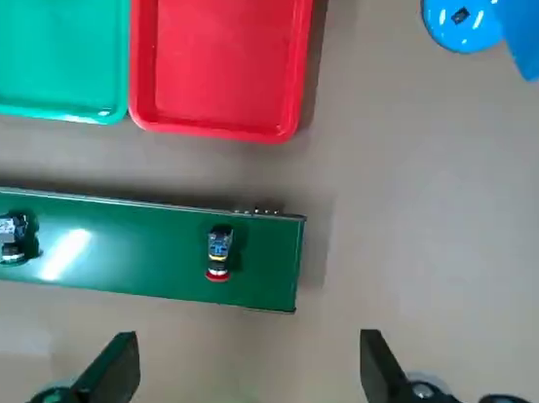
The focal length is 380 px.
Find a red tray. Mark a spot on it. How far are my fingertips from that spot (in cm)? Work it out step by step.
Where the fingertips would meet: pixel (252, 332), depth: about 15.6 cm
Red tray: pixel (220, 30), depth: about 57.4 cm
Ahead = object depth - fingertip depth = 57.4 - 15.6 = 41.8 cm
Right of the fingertips: about -7.1 cm
Down from the fingertips: about -31.4 cm
Total distance = sqrt(ahead^2 + right^2 + down^2) = sqrt(41.8^2 + (-7.1)^2 + (-31.4)^2) = 52.8 cm
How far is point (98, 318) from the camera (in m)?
0.70
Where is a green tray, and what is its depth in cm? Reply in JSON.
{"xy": [45, 27], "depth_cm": 58.4}
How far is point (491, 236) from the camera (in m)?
0.63
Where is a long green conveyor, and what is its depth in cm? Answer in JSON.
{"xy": [103, 244], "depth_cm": 59.1}
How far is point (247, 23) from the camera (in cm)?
57.0
